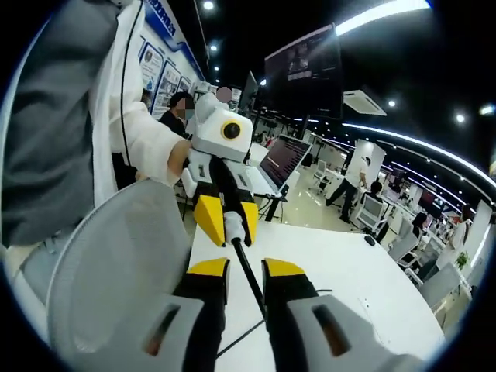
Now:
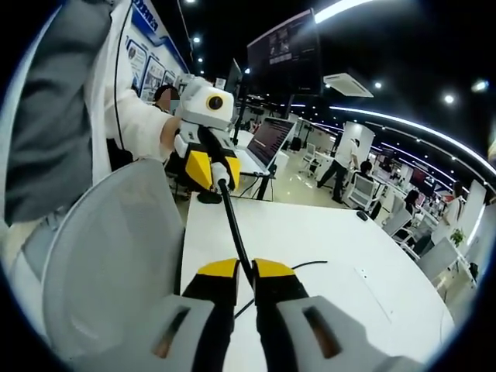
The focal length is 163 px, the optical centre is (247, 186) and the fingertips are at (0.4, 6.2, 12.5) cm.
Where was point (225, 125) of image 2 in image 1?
[241, 156]
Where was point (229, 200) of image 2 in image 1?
[243, 255]
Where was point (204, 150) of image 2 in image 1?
[216, 194]
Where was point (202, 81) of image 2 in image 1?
[217, 102]
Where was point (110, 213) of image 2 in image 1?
[113, 236]
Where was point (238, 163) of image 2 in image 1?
[255, 207]
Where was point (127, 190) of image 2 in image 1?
[132, 211]
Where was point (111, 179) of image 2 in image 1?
[115, 200]
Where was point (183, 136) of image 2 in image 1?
[192, 171]
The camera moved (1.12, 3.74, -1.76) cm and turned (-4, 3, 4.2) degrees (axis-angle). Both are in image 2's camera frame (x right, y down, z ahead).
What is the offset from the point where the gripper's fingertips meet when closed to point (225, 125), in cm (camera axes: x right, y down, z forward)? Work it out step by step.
In image 1: (241, 156)
Lens distortion: too large to triangulate
Estimated depth ≈ 25.3 cm
Right of the camera ≈ -3.7 cm
Down from the camera ≈ -10.2 cm
From the fingertips = (right, down, depth) − fingertips = (-3.7, -10.2, 25.3) − (0.4, 6.2, 12.5) = (-4.1, -16.4, 12.8) cm
If I closed now, would that point be between the fingertips? no
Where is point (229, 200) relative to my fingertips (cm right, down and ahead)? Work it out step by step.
In image 1: (243, 255)
Lens distortion: too large to triangulate
Estimated depth ≈ 15.4 cm
Right of the camera = (x − centre x) × depth / focal length = (229 − 247) × 15.4 / 163 = -1.7 cm
Down from the camera = (y − centre y) × depth / focal length = (200 − 186) × 15.4 / 163 = 1.3 cm
From the fingertips = (right, down, depth) − fingertips = (-1.7, 1.3, 15.4) − (0.4, 6.2, 12.5) = (-2.1, -4.9, 2.9) cm
If I closed now, would that point be between the fingertips? no
